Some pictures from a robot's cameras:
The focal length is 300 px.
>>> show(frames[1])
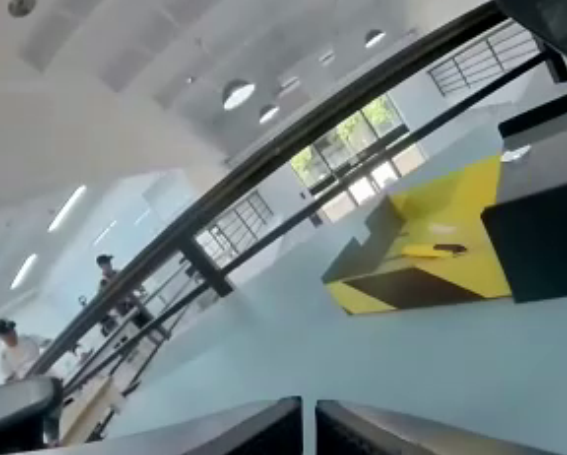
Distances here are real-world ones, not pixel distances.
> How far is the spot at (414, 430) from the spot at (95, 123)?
Close to 4.70 m.
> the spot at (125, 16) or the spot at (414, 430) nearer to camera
The spot at (414, 430) is in front.
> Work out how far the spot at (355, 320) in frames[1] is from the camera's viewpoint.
Its depth is about 0.30 m.
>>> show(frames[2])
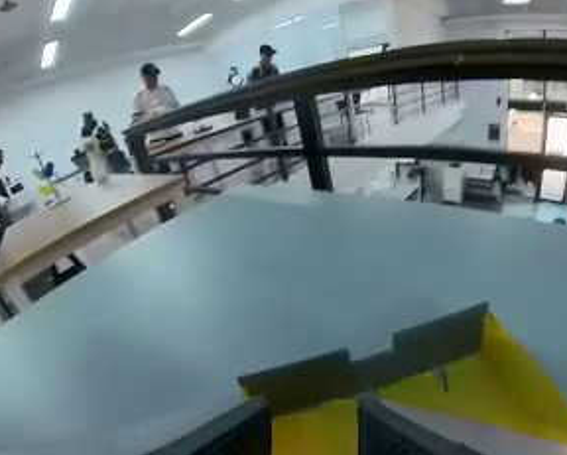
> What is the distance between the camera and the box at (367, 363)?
About 0.20 m.
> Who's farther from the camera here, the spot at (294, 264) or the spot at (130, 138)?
I think the spot at (130, 138).
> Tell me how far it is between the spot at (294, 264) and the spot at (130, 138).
Estimated: 1.90 m.
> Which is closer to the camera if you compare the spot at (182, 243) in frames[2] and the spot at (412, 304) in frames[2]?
The nearer one is the spot at (412, 304) in frames[2].
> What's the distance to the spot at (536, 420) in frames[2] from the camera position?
It's 0.14 m away.
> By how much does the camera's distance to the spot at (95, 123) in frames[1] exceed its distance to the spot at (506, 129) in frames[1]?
Around 3.41 m deeper.
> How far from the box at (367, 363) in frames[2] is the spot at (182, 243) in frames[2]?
approx 0.46 m
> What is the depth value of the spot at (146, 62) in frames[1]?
Close to 4.09 m.
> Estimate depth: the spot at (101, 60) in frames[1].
Maybe 3.52 m.
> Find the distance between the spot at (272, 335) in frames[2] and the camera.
Approximately 0.30 m.
